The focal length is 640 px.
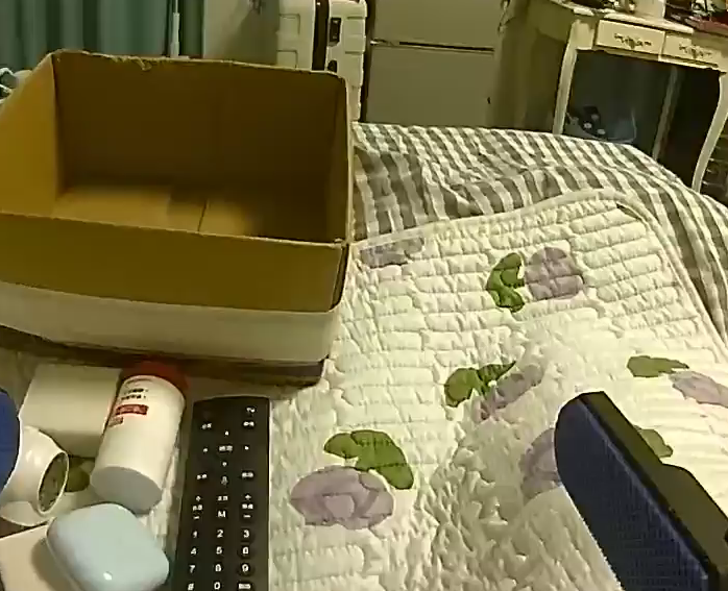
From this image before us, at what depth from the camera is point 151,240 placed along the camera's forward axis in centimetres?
28.5

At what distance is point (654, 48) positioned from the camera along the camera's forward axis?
184.9cm

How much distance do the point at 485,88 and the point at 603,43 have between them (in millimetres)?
415

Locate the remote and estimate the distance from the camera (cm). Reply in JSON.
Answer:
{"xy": [220, 526], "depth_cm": 27.7}

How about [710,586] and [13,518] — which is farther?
[13,518]

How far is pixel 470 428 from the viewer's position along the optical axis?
351 millimetres

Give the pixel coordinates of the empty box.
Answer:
(145,212)

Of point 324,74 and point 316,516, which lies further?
point 324,74

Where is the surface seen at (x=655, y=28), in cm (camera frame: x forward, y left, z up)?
(181.5, -97.6, 82.4)

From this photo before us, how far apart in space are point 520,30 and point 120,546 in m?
2.262

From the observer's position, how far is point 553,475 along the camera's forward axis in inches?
10.47

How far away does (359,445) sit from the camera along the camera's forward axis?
13.25 inches

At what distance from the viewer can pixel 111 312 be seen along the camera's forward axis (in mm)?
312

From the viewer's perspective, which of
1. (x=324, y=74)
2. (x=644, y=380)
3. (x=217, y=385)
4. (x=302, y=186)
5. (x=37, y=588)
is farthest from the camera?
(x=302, y=186)

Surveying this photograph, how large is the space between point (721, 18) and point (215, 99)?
2140 mm

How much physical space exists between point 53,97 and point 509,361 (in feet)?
1.191

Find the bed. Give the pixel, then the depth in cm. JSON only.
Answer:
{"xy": [502, 339], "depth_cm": 41.5}

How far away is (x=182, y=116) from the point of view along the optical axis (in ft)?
1.441

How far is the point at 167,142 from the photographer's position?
453 millimetres

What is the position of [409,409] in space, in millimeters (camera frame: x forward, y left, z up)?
(364, -26, -65)
